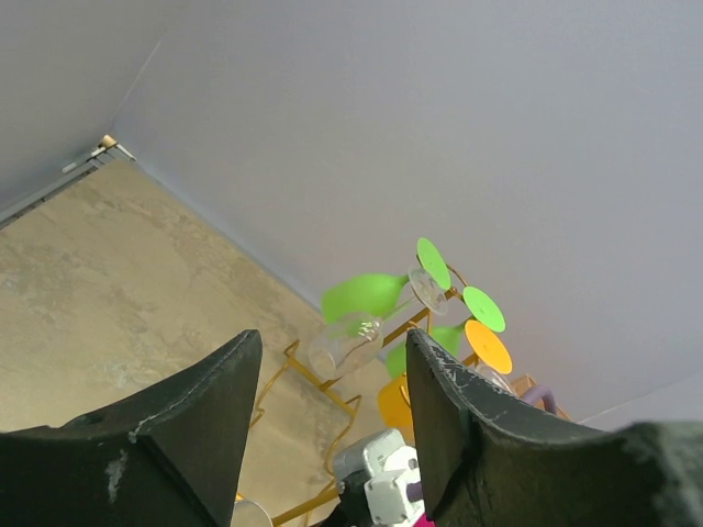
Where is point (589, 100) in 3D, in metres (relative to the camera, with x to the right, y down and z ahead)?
(0.351, -0.252, 0.640)

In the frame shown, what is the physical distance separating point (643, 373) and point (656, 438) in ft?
3.671

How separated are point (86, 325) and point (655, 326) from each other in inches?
39.78

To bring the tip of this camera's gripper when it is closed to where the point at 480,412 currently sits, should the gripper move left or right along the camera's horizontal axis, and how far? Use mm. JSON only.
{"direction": "right", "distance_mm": 31}

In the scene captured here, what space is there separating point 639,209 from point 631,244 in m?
0.071

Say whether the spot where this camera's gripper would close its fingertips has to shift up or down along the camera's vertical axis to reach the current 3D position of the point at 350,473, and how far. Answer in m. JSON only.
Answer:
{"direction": "down", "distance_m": 0.077}

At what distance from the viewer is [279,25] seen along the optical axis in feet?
2.077

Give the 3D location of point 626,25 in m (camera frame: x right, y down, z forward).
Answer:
(0.368, -0.330, 0.576)

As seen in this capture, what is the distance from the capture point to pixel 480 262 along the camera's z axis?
826mm

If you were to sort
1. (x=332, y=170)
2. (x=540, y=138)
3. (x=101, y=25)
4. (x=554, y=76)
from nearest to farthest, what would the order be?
(x=101, y=25) → (x=554, y=76) → (x=540, y=138) → (x=332, y=170)

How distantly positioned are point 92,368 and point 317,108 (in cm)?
49.5

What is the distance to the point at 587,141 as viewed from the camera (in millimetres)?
675

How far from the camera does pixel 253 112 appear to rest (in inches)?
27.95

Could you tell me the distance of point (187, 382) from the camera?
0.096 metres

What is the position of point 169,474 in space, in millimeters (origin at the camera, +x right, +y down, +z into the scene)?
(-32, 36, 73)

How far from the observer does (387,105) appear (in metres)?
0.682

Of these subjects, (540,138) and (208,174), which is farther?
(208,174)

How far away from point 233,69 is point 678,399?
110.6cm

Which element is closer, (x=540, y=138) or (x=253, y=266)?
(x=540, y=138)

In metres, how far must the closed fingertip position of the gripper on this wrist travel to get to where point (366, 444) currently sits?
0.098

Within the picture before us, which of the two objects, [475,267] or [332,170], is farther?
[475,267]

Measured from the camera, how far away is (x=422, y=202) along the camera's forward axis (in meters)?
0.768

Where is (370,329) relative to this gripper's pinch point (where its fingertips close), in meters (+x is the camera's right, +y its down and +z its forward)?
(0.025, 0.052, 0.379)

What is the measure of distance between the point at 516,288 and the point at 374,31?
0.537 metres

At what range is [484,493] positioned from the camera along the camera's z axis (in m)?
0.063

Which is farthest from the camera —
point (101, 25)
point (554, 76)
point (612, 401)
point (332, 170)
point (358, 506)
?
point (612, 401)

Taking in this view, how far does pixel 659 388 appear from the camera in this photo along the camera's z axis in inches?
37.74
